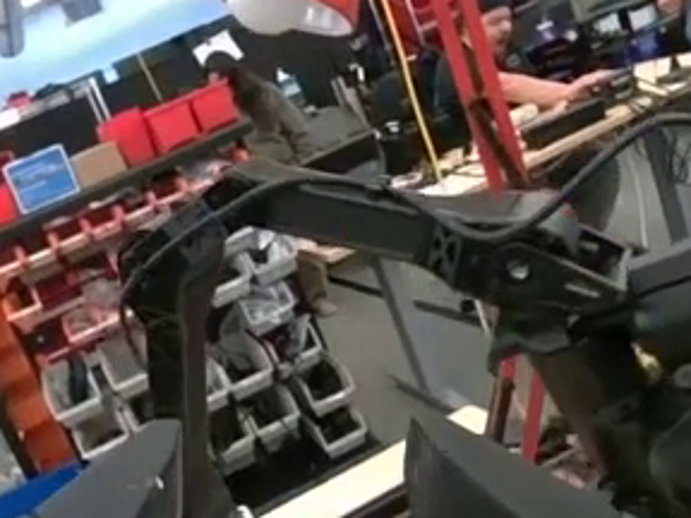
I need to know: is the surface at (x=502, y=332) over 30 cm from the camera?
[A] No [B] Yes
[B]
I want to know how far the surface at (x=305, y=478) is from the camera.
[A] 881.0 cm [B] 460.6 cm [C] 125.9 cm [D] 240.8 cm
[D]
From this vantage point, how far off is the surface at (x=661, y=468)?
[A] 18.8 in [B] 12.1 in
[A]
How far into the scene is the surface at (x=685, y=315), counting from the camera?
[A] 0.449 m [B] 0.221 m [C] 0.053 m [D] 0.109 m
[A]
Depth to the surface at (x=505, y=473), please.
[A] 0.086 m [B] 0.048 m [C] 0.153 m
[A]
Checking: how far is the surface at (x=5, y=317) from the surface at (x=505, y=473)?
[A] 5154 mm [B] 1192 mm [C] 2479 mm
[C]
